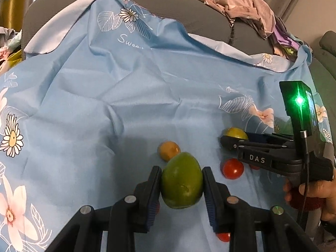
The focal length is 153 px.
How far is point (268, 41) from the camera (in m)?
0.561
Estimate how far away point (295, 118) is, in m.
0.128
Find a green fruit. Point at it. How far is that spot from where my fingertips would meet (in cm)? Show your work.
Where the fingertips would meet: at (183, 172), depth ≈ 13.1 cm
Green fruit: at (182, 181), depth ≈ 10.0 cm
Forward = object depth - fingertip depth = 10.0 - 13.1 = -3.1 cm
Right of the fingertips ≈ -0.1 cm
Down from the fingertips ≈ -0.2 cm
Total distance = √(forward² + right² + down²) = √((-3.1)² + (-0.1)² + (-0.2)²) = 3.1 cm
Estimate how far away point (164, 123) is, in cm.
23.3
